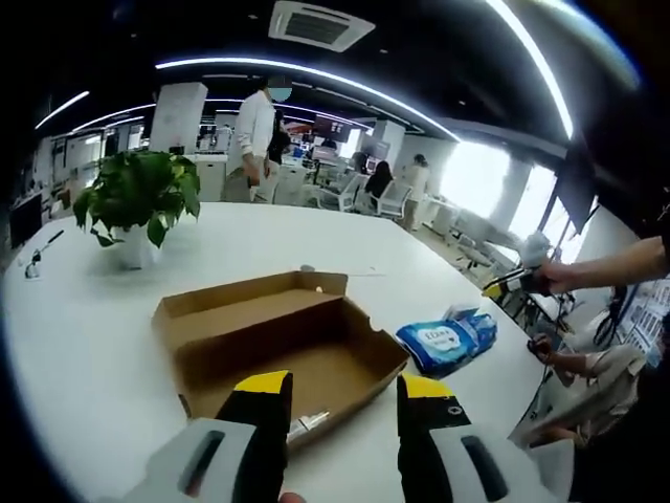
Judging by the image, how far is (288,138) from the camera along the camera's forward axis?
229.2 centimetres

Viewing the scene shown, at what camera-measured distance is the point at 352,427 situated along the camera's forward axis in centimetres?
26.2

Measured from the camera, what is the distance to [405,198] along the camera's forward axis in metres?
2.998

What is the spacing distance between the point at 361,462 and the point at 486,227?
4495mm

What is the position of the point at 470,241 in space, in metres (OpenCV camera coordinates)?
(1.659, -0.412, 2.554)

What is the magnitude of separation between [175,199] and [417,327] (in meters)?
0.618

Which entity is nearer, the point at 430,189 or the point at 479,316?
the point at 479,316

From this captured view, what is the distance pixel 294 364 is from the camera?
0.329 meters

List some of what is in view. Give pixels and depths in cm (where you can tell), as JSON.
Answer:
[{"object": "shoe box", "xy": [277, 351], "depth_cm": 33.0}, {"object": "potted plant", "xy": [136, 199]}]

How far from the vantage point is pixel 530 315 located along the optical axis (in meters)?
1.570

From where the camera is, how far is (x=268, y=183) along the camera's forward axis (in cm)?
249.0

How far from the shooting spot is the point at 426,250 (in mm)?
1009

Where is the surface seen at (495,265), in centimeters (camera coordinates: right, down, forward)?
(166.3, -7.9, 202.2)

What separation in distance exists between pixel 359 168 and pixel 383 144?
4.402ft

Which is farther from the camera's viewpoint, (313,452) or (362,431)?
(362,431)

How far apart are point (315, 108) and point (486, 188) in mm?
4903

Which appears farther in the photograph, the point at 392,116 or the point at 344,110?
the point at 344,110

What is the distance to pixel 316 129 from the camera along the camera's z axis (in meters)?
2.621
